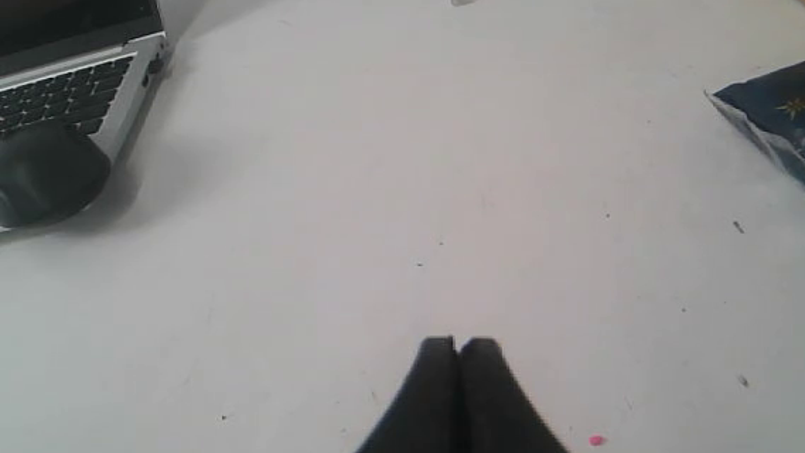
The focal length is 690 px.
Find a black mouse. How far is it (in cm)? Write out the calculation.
Position in the image: (50, 170)
Endpoints: (55, 121), (55, 221)
Span in pixels = 221 - 121 = 100 px
Real span ~ 6.5 cm
Distance = focal length * real span / span in pixels = 690 * 6.5 / 100 = 44.9 cm
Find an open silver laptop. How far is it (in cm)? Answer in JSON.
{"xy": [64, 37], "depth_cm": 60.4}
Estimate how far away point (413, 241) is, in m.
0.350
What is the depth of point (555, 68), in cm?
44.1
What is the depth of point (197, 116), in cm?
51.0
